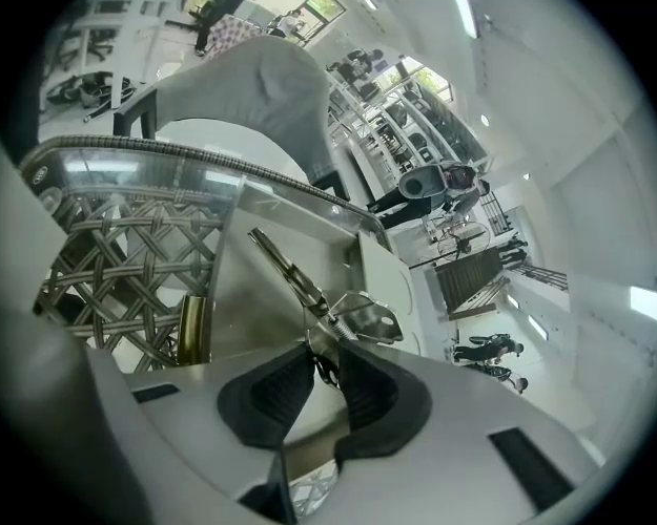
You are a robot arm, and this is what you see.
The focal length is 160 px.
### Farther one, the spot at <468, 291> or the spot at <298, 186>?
the spot at <468, 291>

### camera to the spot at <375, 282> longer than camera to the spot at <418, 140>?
no

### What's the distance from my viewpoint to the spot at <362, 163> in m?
about 2.59m

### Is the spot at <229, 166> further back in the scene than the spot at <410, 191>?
no

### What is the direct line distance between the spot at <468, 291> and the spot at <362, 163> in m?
about 4.46m

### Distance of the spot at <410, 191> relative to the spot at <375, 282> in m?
about 1.60m

